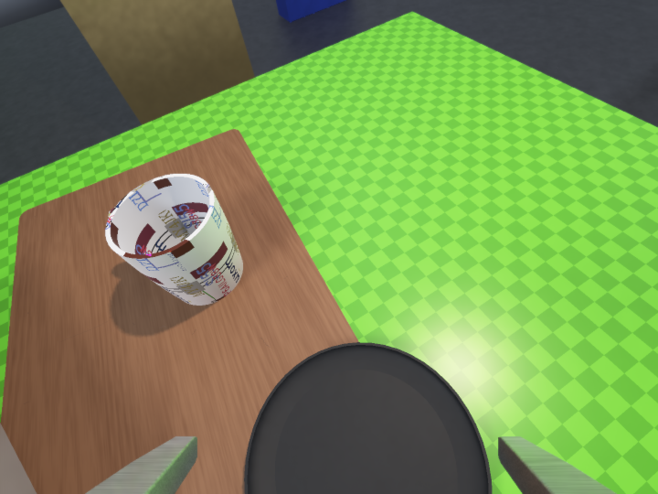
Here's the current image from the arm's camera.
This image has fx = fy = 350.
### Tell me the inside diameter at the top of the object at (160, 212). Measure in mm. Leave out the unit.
74

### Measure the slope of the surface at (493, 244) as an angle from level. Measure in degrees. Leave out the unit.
0

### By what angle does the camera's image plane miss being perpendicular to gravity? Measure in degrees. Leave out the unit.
35

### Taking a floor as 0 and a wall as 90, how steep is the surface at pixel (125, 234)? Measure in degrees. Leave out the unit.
88

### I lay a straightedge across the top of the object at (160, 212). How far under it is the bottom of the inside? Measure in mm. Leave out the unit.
83

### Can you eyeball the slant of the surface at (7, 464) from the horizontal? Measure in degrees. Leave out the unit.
90

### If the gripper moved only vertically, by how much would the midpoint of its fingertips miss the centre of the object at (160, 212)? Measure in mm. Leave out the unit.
207

